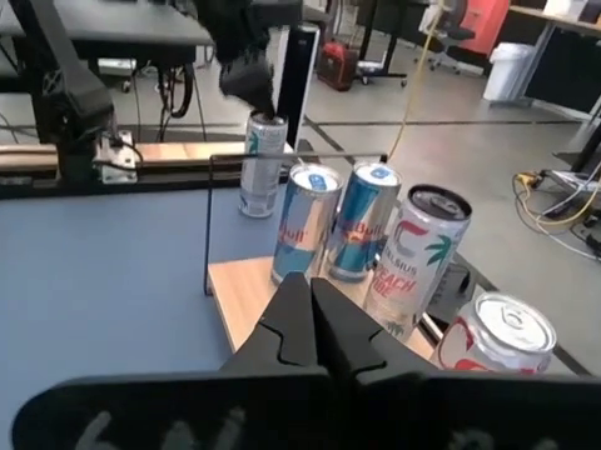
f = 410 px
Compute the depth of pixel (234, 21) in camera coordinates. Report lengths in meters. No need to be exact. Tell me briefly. Roughly 0.4 meters from the viewpoint.
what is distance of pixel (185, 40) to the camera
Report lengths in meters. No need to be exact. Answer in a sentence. I'd say 1.0 meters.
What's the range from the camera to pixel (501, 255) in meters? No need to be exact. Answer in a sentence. It's about 2.3 meters away.
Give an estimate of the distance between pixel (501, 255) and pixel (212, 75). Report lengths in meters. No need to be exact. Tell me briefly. roughly 3.0 meters
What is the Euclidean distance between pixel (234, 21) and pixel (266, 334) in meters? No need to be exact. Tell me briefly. Close to 0.4 meters.
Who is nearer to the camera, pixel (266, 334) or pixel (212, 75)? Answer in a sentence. The nearer one is pixel (266, 334).
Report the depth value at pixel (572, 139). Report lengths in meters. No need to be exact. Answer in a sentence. The camera is 4.2 meters from pixel (572, 139).
